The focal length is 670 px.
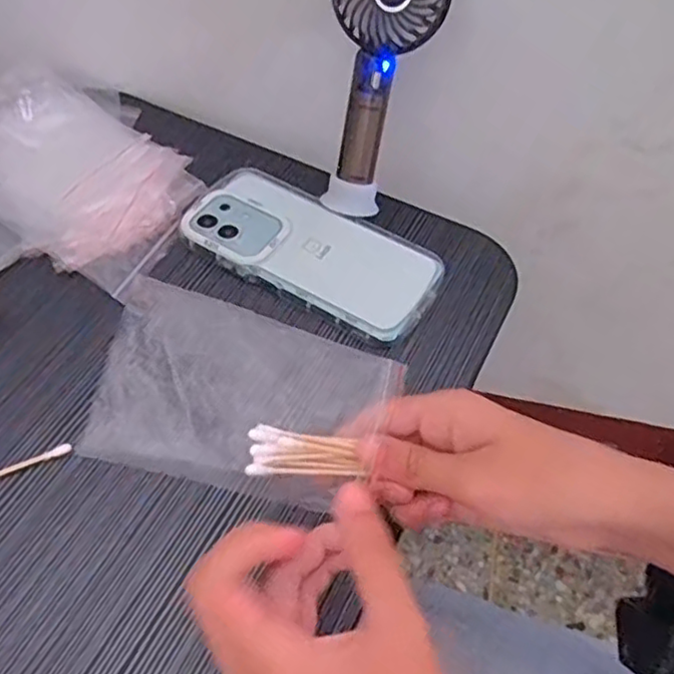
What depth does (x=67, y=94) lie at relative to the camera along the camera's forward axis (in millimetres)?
481

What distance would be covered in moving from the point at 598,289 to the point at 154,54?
0.463 metres

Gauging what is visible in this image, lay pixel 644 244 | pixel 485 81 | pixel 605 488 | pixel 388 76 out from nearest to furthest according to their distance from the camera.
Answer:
1. pixel 605 488
2. pixel 388 76
3. pixel 485 81
4. pixel 644 244

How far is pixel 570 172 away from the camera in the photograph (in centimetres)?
51.6

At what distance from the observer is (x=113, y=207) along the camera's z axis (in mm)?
438

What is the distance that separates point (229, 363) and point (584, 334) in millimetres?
452

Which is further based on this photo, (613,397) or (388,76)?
(613,397)

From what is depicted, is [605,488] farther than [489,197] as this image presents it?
No

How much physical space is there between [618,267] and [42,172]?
46.1 centimetres

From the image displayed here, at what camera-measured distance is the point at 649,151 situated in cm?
48.2

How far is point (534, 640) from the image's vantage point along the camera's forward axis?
0.378m

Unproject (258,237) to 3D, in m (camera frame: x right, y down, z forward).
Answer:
(-0.051, -0.065, 0.438)

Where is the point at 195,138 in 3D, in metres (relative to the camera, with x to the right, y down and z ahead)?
(-0.107, -0.151, 0.513)

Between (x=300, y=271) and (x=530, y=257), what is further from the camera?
(x=530, y=257)

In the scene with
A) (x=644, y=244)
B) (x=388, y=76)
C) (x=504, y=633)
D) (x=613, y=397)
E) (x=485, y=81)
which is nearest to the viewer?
(x=504, y=633)

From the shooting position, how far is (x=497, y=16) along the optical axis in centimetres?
43.0

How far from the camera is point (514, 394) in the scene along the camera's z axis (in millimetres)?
760

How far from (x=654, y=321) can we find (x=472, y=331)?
281mm

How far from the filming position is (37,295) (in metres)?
0.416

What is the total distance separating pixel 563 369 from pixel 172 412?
51.0 centimetres

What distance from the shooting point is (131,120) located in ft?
1.692

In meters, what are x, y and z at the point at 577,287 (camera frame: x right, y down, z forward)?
(0.218, -0.045, 0.605)

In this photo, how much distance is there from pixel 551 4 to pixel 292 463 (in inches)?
12.65
